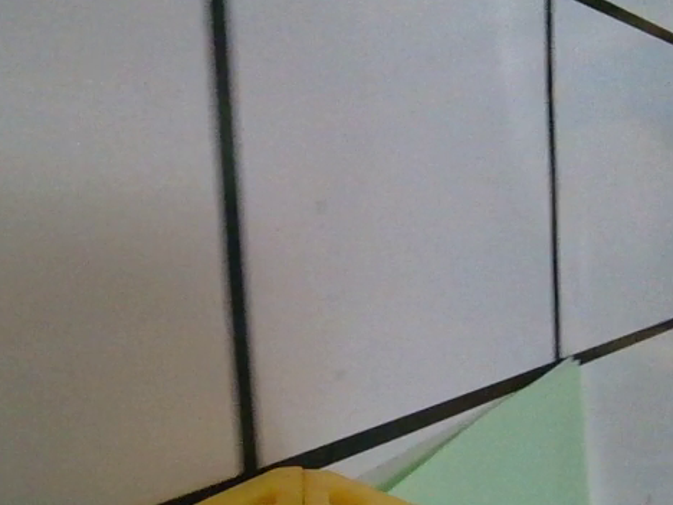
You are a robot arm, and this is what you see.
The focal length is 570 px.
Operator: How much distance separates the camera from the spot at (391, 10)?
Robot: around 4.4 in
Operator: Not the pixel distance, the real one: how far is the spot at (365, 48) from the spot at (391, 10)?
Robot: around 0.4 in
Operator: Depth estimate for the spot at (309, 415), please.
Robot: around 3.8 in
